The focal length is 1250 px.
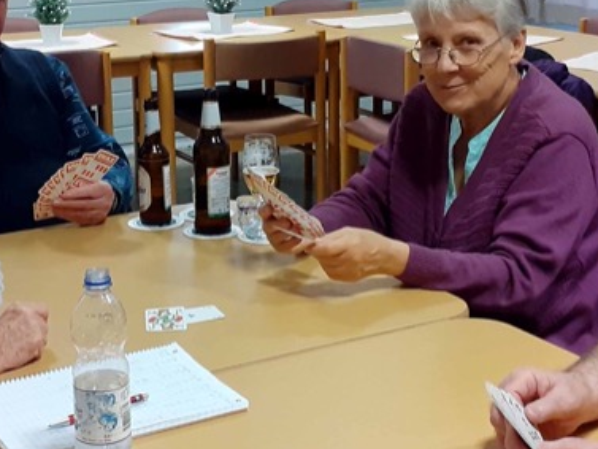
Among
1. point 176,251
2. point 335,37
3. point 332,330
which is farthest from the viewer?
point 335,37

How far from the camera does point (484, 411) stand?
1.65 metres

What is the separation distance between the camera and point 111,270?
2.23m

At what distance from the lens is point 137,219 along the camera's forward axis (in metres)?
2.58

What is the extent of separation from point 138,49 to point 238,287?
288 centimetres

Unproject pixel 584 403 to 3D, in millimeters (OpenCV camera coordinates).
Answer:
(361, 228, 1592)

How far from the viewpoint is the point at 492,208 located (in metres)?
2.25

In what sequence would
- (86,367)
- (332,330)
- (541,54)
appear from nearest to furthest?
1. (86,367)
2. (332,330)
3. (541,54)

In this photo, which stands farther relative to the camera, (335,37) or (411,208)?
(335,37)

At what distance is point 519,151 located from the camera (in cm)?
224

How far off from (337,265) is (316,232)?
0.29 ft

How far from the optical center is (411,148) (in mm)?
2491

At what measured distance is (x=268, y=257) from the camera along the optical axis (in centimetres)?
232

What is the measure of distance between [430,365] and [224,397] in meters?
0.33

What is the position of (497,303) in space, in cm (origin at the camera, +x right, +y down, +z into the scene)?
(34, 14, 214)

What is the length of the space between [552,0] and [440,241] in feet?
14.8

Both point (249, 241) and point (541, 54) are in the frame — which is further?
point (541, 54)

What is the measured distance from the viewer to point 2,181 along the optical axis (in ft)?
9.10

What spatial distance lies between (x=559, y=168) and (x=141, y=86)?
288 cm

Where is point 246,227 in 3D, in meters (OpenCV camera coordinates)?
(-0.10, 0.01, 2.43)

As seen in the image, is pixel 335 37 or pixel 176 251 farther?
pixel 335 37

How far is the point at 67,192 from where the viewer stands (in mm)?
2490

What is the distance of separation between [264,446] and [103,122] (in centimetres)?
324
